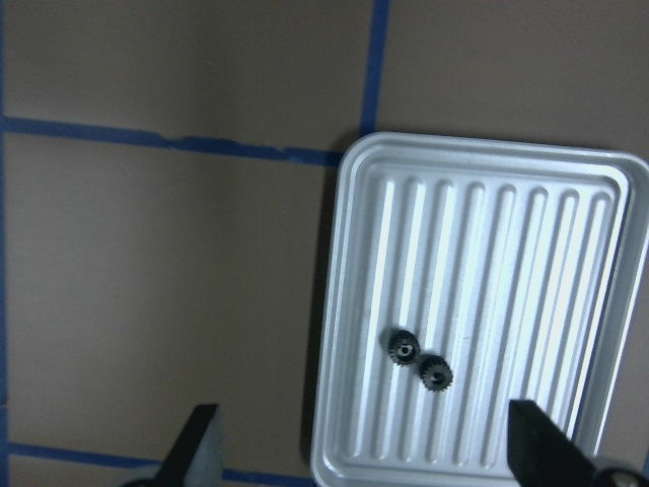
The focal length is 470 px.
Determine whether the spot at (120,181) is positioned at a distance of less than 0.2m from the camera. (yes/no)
No
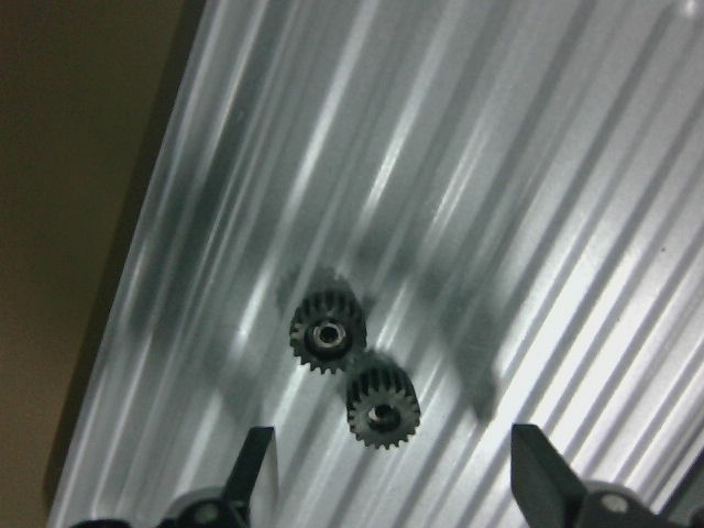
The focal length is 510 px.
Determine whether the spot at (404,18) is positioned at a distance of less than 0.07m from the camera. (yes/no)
No
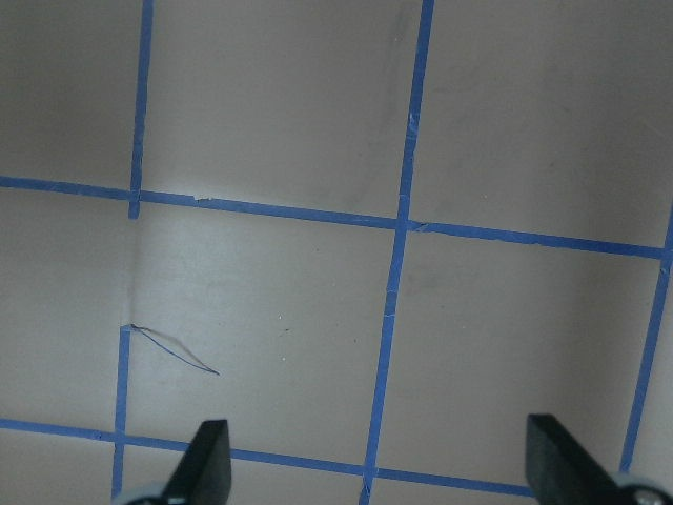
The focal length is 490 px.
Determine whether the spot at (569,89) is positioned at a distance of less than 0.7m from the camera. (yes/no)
Yes
